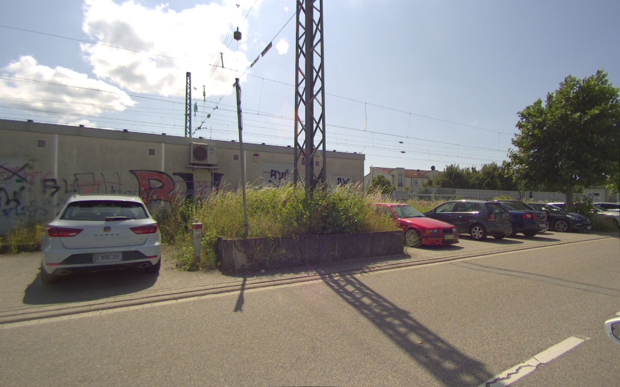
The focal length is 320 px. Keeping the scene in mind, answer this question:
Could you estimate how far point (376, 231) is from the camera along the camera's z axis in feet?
25.9

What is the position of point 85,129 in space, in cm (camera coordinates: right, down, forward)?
(-732, -206, 1026)

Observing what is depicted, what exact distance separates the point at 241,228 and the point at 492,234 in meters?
10.5

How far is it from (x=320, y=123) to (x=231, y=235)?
3.65 meters

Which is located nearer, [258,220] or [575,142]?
[258,220]

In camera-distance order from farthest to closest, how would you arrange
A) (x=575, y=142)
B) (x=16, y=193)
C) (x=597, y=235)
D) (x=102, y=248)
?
1. (x=575, y=142)
2. (x=597, y=235)
3. (x=16, y=193)
4. (x=102, y=248)

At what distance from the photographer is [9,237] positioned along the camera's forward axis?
783 cm

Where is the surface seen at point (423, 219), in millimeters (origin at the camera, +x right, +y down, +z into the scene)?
(3544, 708, 10102)

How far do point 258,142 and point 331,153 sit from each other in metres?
3.57

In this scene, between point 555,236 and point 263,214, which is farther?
point 555,236

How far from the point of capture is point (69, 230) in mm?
4748

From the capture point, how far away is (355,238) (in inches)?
298

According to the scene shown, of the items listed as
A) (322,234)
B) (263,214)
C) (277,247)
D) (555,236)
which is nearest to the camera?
(277,247)

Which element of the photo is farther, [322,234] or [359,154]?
[359,154]

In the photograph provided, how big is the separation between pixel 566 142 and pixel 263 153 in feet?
54.9

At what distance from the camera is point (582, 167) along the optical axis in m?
16.9

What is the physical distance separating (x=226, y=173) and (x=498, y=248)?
9719mm

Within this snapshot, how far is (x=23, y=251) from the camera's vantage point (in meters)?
7.67

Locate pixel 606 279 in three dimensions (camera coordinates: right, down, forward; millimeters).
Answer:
(5643, 1539, 6100)

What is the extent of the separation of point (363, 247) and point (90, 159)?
9154 millimetres

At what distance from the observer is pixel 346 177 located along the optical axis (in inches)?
603

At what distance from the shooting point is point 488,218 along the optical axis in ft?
38.0

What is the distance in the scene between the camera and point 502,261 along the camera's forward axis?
25.5 feet
